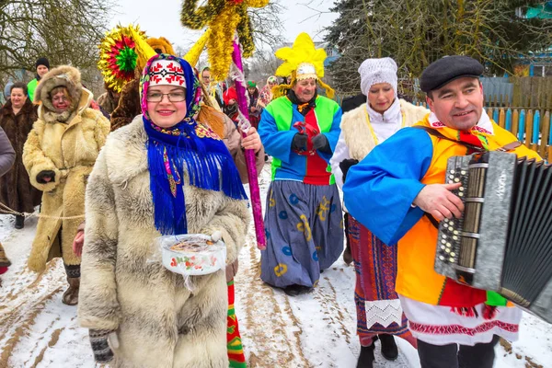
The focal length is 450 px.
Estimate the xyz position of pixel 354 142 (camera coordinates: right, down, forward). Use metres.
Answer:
(0.60, -0.32, 3.46)

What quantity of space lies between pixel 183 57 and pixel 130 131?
68 centimetres

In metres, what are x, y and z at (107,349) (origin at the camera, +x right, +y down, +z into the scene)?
(-0.79, 0.77, 2.11)

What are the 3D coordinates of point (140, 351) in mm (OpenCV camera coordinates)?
(-634, 784, 2109)

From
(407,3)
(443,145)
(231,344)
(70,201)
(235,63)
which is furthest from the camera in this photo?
(407,3)

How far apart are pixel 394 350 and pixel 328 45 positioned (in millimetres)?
19713

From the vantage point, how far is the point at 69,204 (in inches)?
172

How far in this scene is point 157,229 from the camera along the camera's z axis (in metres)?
2.13

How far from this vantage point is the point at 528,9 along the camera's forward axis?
18.3 m

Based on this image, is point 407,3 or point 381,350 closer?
point 381,350

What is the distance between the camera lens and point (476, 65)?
2.01 m

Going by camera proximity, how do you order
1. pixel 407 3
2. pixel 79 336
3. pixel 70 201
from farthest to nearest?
pixel 407 3 → pixel 70 201 → pixel 79 336

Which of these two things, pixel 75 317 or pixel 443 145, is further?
pixel 75 317

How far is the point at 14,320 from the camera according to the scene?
3926 mm

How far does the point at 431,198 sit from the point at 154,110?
1.37 metres

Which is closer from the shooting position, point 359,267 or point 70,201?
point 359,267

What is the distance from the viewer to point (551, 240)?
171 centimetres

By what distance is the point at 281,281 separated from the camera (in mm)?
4469

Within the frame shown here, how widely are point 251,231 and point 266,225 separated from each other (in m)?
1.82

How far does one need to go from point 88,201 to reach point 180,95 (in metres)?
0.69

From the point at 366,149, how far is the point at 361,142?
0.25ft

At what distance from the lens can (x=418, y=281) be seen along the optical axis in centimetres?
205

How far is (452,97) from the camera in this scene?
2.07m
